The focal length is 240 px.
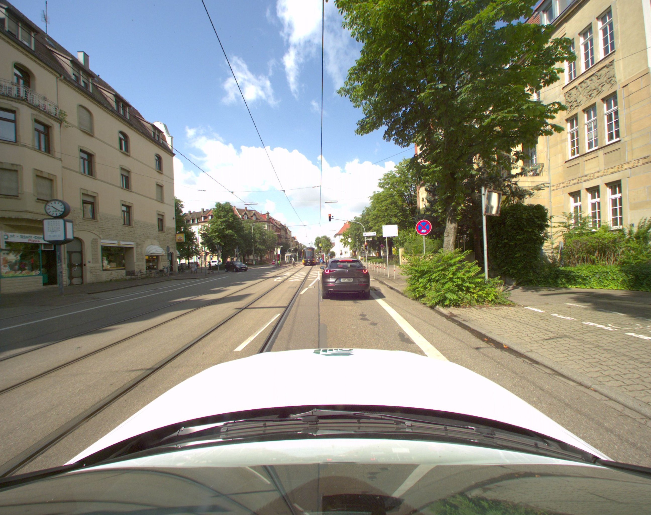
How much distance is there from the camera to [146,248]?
2561cm

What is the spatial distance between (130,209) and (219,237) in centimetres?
2346

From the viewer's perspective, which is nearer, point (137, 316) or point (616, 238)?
point (137, 316)

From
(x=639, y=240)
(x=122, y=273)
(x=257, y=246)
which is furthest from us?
(x=257, y=246)

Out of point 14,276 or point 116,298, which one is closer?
point 116,298

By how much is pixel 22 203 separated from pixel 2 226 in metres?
1.60

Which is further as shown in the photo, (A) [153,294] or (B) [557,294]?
(A) [153,294]

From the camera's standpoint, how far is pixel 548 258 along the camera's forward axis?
12.1 meters

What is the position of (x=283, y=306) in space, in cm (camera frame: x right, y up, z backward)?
(-146, -157, -767)

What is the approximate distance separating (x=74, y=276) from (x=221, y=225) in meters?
30.1

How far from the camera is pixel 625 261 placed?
10.4 m

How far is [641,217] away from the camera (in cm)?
1043

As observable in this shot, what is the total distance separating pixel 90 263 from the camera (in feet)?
63.1

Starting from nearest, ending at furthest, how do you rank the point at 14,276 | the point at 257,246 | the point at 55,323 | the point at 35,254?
the point at 55,323
the point at 14,276
the point at 35,254
the point at 257,246

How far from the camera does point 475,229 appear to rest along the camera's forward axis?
13.6 meters

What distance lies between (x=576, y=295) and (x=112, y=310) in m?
15.0

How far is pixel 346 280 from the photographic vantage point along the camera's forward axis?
869 cm

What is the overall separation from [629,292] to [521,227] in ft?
11.0

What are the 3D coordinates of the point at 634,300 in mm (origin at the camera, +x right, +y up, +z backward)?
(7710, -1110, -6167)

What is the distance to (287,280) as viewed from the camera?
682 inches

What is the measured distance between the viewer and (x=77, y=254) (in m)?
18.8

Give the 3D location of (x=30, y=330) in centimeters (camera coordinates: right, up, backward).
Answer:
(-781, -190, -634)

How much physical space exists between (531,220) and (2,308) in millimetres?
21268
